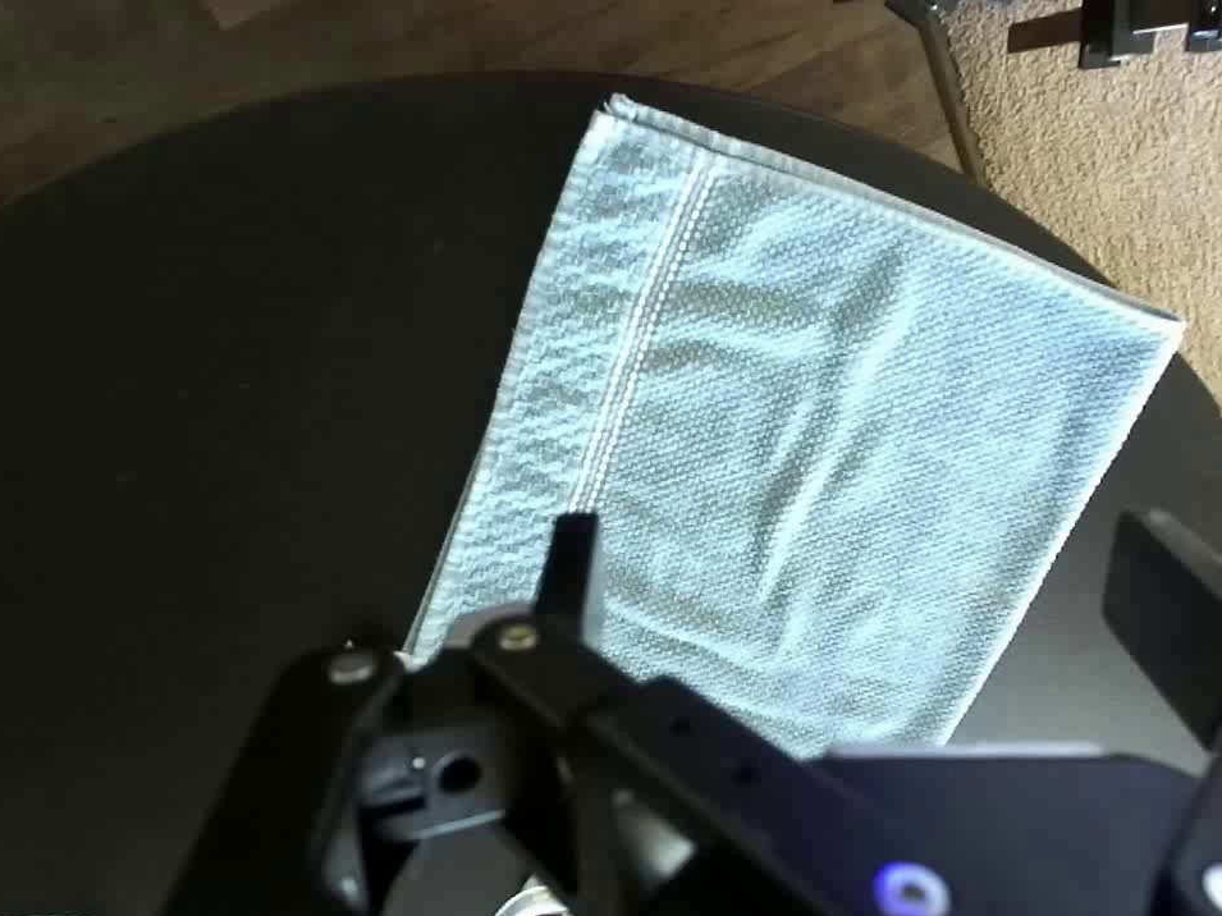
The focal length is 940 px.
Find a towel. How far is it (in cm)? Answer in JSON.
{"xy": [824, 388], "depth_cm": 51.1}
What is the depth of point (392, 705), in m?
0.105
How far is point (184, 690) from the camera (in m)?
0.550
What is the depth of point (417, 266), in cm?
47.1
